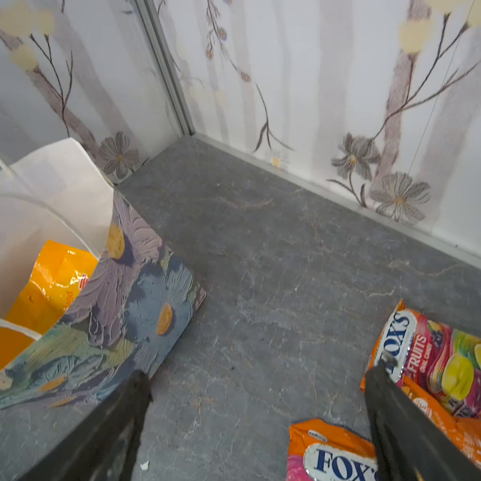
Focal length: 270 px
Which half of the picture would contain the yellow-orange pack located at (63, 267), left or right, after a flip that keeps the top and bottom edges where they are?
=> right
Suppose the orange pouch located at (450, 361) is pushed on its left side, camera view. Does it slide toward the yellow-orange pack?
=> no
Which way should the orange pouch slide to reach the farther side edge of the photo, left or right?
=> left
